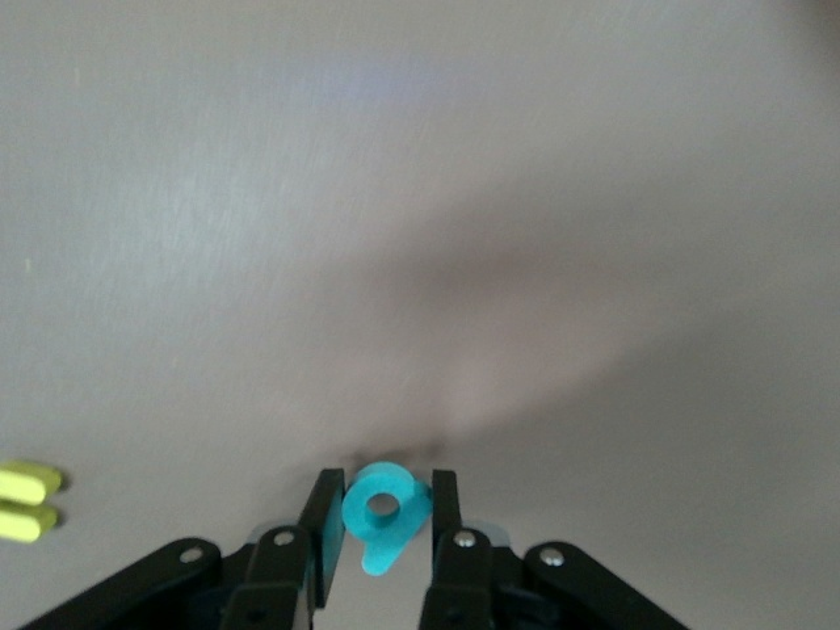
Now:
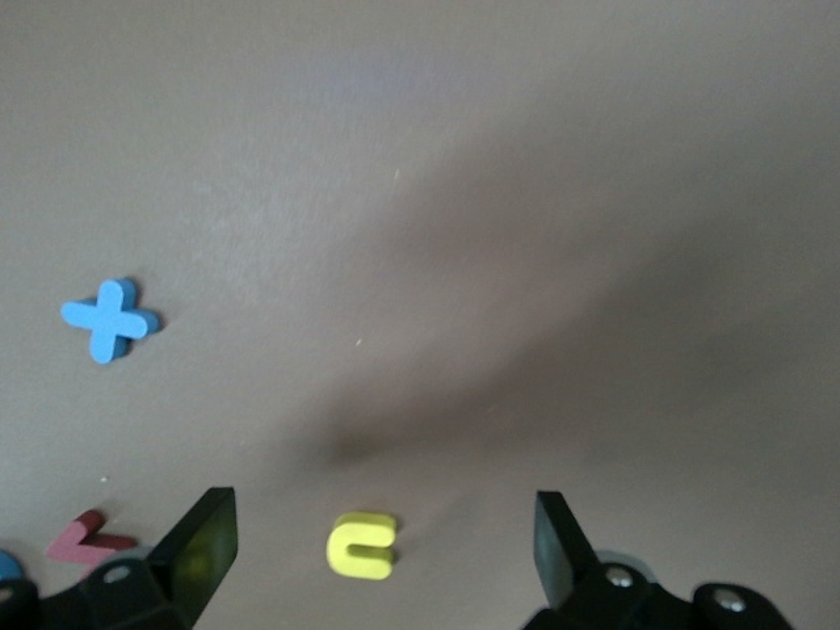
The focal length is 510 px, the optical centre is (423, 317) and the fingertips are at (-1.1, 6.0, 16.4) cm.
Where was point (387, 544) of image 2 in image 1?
[39, 499]
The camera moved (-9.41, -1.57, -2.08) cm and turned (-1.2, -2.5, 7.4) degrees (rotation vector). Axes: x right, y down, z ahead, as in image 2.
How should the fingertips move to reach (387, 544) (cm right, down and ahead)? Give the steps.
Match in image 1: (39, 499)
Lens distortion: small
Without the rotation = (39, 499) rotated by (1.2, 2.5, -7.4) degrees = (100, 526)
Disparity in x = 100 - 387 = -287 px
Pixels from centre = 100 - 423 = -323 px
Depth = (focal length * move right - pixels from centre * move ahead) / disparity = (510 * (-9.41) - (-323) * (-2.08)) / (-287) = (-4799.1 - 671.84) / (-287) = -5470.94 / (-287) = 19.1 cm
Right of the camera = (x - centre x) * depth / focal length = (387 - 423) * 19.1 / 510 = -1.3 cm
Down from the camera = (y - centre y) * depth / focal length = (544 - 317) * 19.1 / 510 = 8.5 cm
From the fingertips = (right, down, depth) - fingertips = (-1.3, 8.5, 19.1) - (-1.1, 6.0, 16.4) = (-0.2, 2.5, 2.7) cm
If I closed now, would that point be between the fingertips? no
